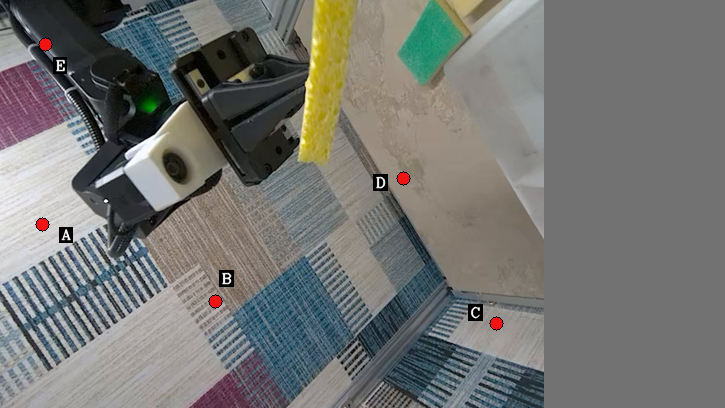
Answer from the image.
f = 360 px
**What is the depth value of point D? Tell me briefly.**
0.746 metres.

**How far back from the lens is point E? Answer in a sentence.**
That's 0.377 metres.

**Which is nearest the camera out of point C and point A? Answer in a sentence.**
The nearer one is point C.

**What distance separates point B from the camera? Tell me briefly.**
About 0.790 metres.

